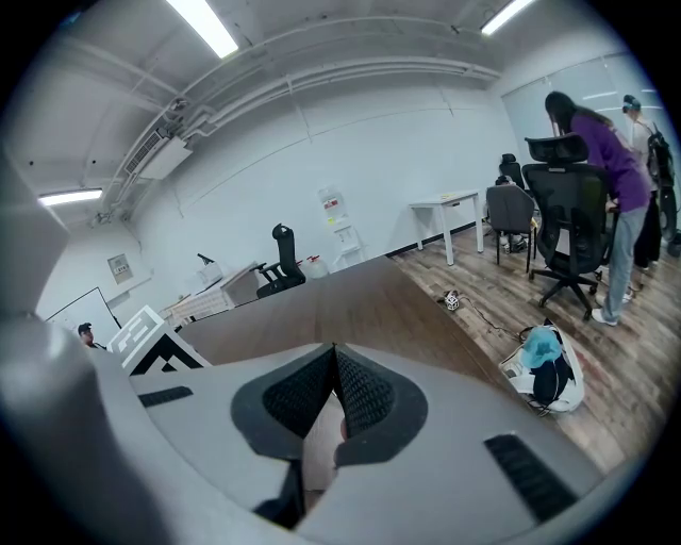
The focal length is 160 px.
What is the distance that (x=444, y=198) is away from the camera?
144.2cm

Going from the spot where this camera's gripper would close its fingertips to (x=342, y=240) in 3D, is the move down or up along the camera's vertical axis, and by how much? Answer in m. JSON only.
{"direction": "up", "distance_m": 0.409}

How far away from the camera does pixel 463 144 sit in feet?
5.853

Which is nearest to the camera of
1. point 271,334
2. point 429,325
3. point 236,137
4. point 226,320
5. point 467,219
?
point 429,325

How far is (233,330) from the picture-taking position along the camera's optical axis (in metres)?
0.497

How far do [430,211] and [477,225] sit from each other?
2.709ft

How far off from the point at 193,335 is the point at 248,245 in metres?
1.977

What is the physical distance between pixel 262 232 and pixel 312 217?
78.1 centimetres

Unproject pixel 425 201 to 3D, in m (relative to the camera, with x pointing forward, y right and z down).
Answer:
(1.710, 1.052, -0.777)

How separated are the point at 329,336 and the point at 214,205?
9.239 ft

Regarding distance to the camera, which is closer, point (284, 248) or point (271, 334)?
point (271, 334)

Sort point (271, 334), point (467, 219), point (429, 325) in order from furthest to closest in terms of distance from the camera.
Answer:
point (467, 219) → point (271, 334) → point (429, 325)

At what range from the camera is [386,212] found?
2.180 metres

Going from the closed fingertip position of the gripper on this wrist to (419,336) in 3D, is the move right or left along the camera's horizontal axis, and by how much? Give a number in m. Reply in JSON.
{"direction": "right", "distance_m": 0.149}

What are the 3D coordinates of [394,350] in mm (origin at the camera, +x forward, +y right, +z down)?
(243, 96, 140)

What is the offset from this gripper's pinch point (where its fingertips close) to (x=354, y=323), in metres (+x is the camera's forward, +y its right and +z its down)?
(0.239, 0.047, 0.072)

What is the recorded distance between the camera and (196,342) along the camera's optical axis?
0.499 meters

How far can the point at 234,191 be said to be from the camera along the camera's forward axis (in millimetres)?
2041

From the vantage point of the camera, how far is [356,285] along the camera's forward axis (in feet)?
1.618

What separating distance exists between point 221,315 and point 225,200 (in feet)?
7.238

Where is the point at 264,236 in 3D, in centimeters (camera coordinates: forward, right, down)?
(226.0, -107.2, -44.6)

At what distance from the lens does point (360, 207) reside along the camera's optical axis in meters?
2.155

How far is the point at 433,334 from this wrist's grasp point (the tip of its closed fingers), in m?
0.223

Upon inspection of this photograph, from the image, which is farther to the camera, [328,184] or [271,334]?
[328,184]

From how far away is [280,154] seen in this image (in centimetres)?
191.5

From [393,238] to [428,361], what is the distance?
2292mm
